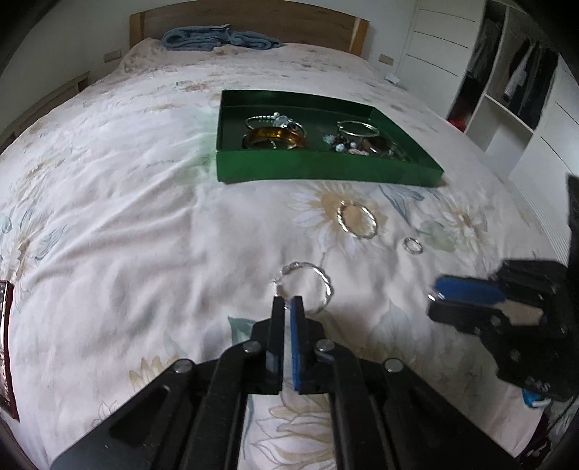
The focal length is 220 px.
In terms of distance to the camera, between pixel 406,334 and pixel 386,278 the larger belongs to pixel 386,278.
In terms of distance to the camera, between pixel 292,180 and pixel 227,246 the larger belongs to pixel 292,180.
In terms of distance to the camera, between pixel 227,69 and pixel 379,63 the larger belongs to pixel 379,63.
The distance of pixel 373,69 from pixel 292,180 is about 153.3 centimetres.
